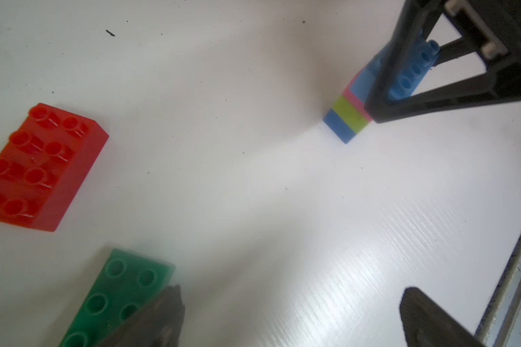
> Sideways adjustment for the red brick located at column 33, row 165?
Left 14.1 cm.
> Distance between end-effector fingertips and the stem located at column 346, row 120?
13.6 cm.
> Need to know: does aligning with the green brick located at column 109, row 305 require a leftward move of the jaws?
Yes.
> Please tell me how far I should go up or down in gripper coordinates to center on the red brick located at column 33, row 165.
Up 3.5 cm.
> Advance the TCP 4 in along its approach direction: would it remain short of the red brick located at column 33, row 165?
No.
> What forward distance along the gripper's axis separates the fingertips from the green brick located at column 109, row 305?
1.0 cm.
